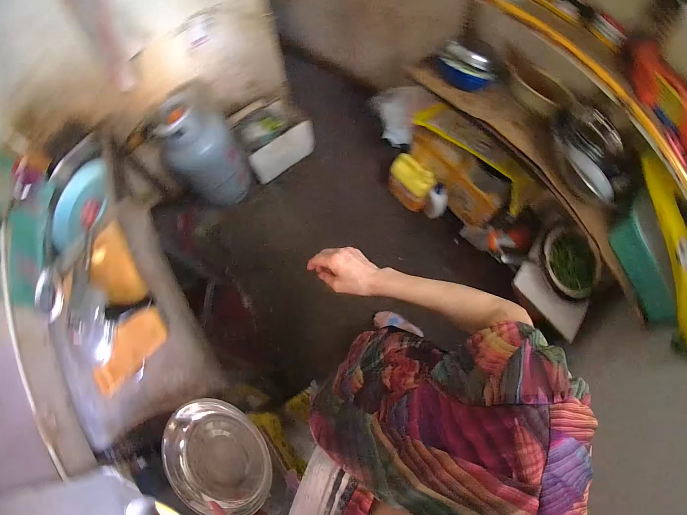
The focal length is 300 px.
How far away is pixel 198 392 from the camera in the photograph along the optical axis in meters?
0.558

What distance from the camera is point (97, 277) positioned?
576mm

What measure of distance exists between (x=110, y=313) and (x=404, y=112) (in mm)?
1337

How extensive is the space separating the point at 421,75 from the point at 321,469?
3.536ft

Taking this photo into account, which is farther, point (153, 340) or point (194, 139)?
point (194, 139)

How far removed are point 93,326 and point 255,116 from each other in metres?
1.240

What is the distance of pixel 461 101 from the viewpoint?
803mm

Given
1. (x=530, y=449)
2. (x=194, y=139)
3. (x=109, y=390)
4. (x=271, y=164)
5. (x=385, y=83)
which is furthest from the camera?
(x=385, y=83)

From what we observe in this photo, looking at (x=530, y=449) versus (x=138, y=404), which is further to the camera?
(x=138, y=404)

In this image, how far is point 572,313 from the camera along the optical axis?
105.5 centimetres

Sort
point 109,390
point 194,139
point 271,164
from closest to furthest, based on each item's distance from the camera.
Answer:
1. point 109,390
2. point 194,139
3. point 271,164

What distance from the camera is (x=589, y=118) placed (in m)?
0.625

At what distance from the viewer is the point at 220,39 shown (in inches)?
39.25

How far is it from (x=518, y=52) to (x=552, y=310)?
1.045 metres

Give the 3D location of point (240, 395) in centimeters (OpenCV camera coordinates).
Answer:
(-40.9, 55.1, 107.1)

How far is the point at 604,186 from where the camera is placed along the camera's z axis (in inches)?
23.38

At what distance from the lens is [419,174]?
126.6 cm

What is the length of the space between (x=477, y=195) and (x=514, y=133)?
1.560ft

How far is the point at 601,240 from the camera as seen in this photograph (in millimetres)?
690

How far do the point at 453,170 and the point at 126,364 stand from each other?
53.29 inches

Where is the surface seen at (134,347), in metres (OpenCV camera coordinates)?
(-0.472, 0.202, 0.545)

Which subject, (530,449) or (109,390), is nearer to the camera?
(530,449)

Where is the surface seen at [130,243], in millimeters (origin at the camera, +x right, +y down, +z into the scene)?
(-543, -42, 636)
